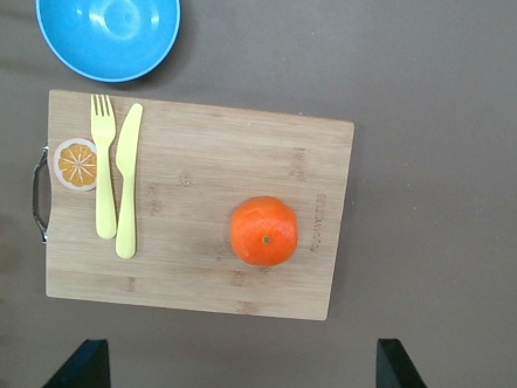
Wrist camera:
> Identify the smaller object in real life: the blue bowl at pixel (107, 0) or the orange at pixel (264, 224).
the orange
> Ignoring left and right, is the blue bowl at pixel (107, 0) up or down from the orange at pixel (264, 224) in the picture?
up
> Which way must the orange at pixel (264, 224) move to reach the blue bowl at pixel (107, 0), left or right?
left
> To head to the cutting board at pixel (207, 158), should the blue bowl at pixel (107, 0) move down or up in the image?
down
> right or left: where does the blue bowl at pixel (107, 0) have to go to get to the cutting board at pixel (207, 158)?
right
